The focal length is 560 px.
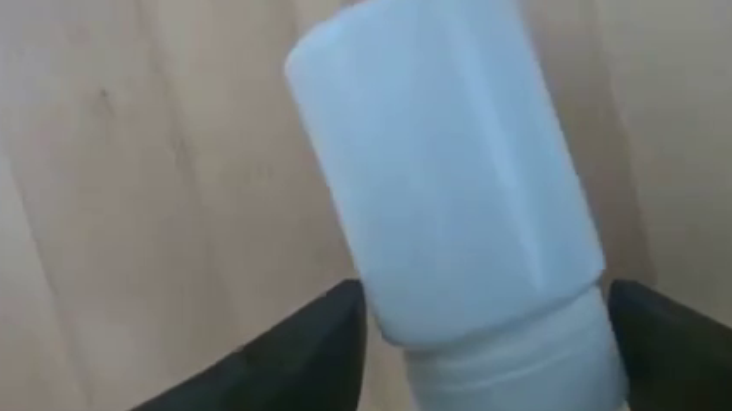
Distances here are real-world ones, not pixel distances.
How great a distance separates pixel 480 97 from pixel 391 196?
0.070 feet

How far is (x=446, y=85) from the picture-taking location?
87 millimetres

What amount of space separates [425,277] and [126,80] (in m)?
0.09

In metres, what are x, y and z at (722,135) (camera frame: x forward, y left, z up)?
(0.095, -0.065, 0.013)

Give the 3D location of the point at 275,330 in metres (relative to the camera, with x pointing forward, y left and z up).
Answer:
(0.082, 0.013, -0.018)

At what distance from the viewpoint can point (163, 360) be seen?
0.14 m

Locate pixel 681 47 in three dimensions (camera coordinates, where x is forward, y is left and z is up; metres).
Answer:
(0.096, -0.057, 0.029)

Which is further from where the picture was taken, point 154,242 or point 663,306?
point 154,242

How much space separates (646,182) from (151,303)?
11.6cm

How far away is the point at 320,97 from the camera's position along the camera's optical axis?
95mm

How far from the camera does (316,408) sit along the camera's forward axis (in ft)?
0.24

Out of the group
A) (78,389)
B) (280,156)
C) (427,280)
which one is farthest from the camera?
(78,389)

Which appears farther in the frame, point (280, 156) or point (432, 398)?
point (280, 156)

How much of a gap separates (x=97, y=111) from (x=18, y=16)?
3.1 centimetres

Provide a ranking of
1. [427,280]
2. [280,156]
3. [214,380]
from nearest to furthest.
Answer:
1. [214,380]
2. [427,280]
3. [280,156]

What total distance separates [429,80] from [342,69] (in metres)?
0.01

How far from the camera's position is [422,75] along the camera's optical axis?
0.286ft

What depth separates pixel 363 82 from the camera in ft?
0.29

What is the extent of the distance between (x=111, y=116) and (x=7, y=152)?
33 millimetres

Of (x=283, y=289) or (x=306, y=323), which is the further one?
(x=283, y=289)

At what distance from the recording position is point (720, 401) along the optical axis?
0.07 metres

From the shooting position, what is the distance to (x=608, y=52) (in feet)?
0.33

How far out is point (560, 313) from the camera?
8.7 centimetres
